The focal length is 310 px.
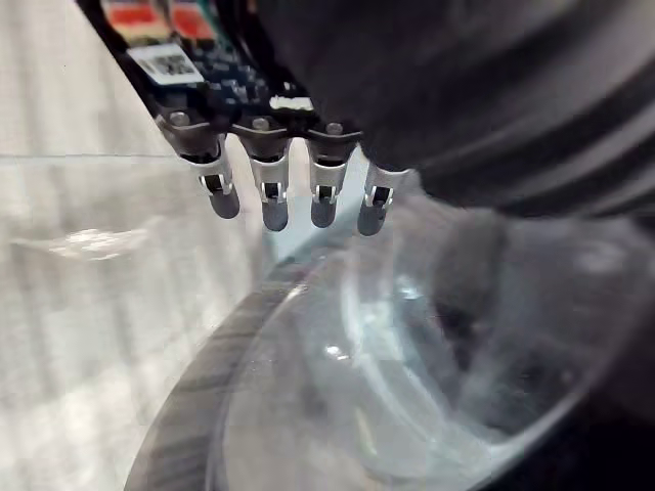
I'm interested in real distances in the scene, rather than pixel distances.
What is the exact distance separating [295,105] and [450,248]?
30.4cm

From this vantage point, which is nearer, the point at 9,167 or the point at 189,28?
the point at 189,28

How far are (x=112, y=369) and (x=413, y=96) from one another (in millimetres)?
244

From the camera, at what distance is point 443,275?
1.185 ft

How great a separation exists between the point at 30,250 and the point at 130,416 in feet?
0.41

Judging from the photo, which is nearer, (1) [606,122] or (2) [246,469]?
(1) [606,122]

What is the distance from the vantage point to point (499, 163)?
6.6 cm

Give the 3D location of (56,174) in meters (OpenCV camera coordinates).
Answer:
(-0.186, -0.054, 0.207)

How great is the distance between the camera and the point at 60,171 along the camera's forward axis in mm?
208

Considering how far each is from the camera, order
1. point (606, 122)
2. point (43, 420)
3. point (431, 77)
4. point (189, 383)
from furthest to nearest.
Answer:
1. point (189, 383)
2. point (43, 420)
3. point (431, 77)
4. point (606, 122)

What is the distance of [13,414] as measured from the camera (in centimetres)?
17.7

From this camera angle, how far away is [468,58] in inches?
2.49

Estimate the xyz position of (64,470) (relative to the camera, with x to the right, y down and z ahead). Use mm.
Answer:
(-164, 130, 185)

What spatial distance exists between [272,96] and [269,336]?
9.01 inches

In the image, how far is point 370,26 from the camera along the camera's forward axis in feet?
0.22

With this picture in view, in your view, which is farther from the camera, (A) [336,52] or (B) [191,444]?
(B) [191,444]

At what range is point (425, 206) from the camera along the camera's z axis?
0.38 meters

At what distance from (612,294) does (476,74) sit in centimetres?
37.0

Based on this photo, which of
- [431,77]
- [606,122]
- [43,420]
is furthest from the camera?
[43,420]

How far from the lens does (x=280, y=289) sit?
305 millimetres

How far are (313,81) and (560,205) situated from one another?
0.216 ft

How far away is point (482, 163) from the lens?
0.221ft

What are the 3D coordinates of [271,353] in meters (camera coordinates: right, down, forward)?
(-0.059, 0.092, 0.288)
